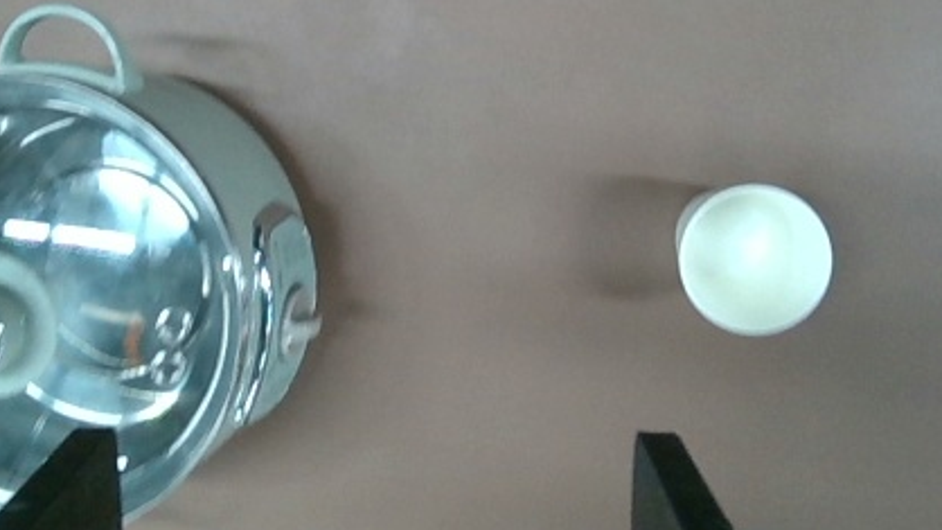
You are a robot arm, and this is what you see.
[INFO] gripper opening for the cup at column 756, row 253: 7.7 centimetres
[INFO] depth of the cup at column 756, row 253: 46.7 centimetres
